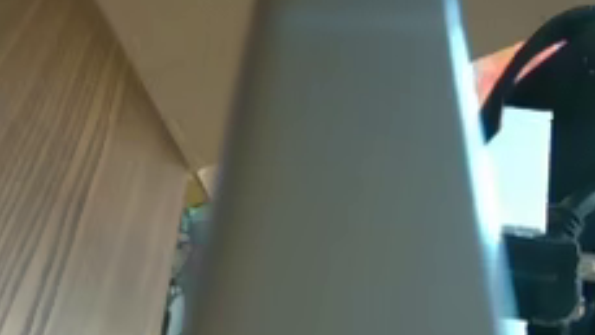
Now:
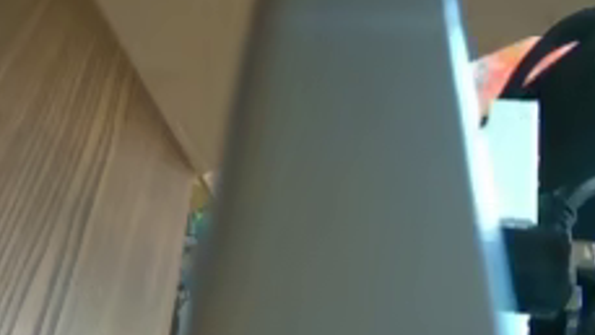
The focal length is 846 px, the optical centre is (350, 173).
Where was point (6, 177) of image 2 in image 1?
[0, 169]
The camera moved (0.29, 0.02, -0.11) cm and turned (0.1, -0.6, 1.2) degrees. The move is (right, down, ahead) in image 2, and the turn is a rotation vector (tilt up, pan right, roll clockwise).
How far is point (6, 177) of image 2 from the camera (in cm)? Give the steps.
Same point in image 1: (0, 169)
Lens distortion: small
Without the rotation = (0, 169) rotated by (-0.1, 0.6, -1.2) degrees = (10, 178)
Shift in x = 10 - 6 = 4 px, too small to triangulate
Depth by eye ~ 59.8 cm
